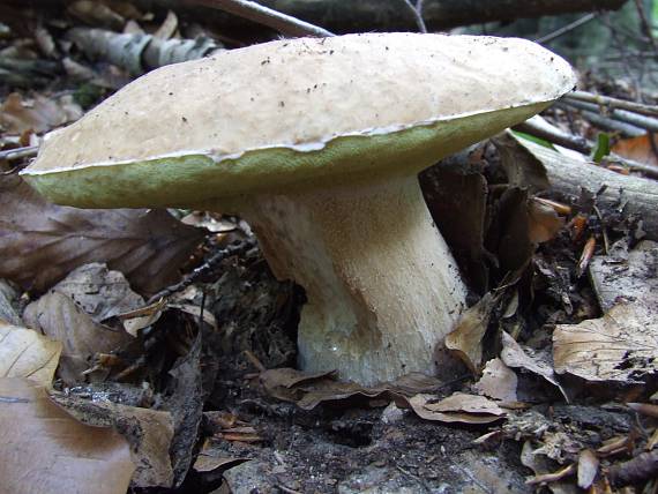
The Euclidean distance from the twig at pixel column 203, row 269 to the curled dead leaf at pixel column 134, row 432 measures 82 millimetres.
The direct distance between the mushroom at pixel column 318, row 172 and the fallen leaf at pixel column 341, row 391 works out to 66 millimetres.
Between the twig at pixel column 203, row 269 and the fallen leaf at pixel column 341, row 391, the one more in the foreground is the fallen leaf.
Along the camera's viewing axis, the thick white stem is 231 millimetres out.
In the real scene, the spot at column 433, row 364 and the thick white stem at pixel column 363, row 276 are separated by 31 millimetres, point to point.
